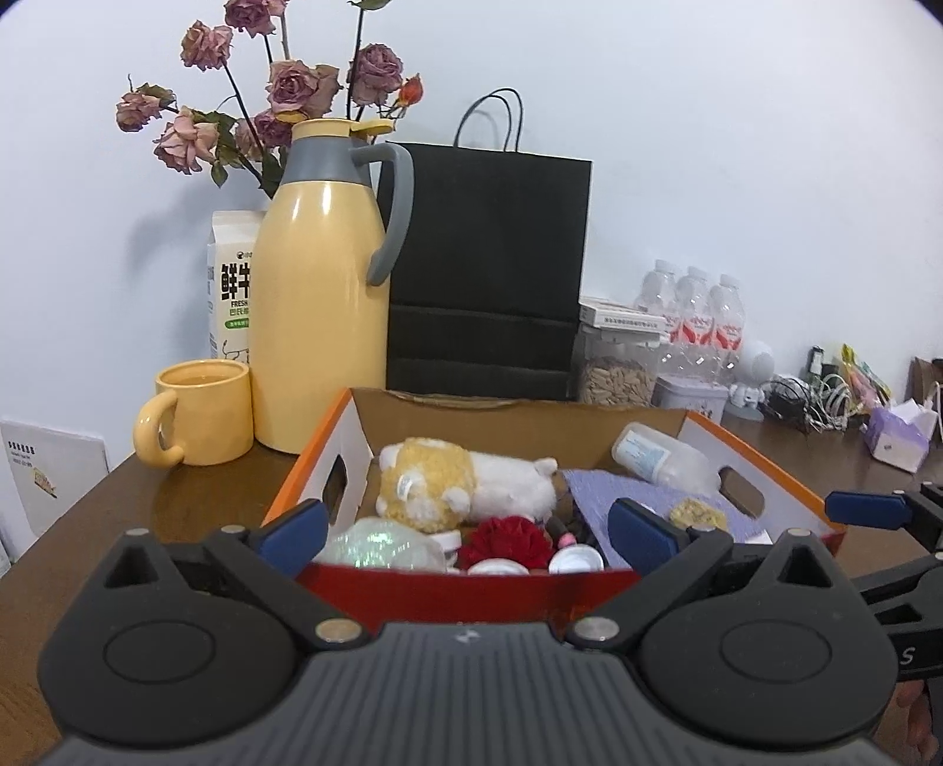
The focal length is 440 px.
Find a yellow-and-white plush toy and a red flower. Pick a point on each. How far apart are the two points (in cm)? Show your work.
Yellow-and-white plush toy: pixel (460, 484), depth ≈ 24.2 cm
Red flower: pixel (513, 540), depth ≈ 24.5 cm
Offset across the image ≈ 4.6 cm
Depth offset = 24.5 - 24.2 = 0.3 cm
Straight-line distance = √(offset across the image² + depth offset²) = √(4.6² + 0.3²) = 4.6 cm
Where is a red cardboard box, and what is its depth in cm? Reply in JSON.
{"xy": [472, 584], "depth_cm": 16.0}
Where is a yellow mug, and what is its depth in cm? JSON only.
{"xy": [201, 413], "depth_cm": 33.0}
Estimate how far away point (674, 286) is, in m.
0.617
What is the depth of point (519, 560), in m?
0.237
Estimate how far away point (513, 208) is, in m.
0.484
